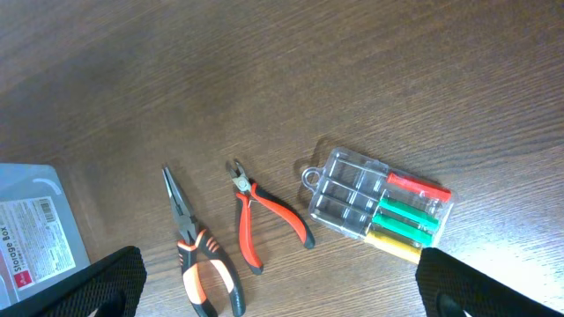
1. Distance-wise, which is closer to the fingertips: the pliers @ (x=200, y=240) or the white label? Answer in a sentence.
That's the pliers.
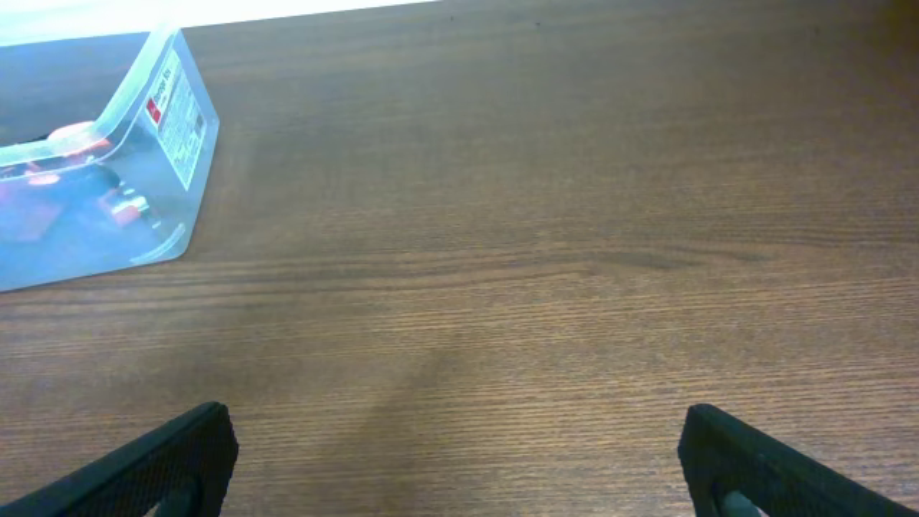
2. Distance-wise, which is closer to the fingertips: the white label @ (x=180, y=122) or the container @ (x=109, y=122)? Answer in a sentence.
That's the container.
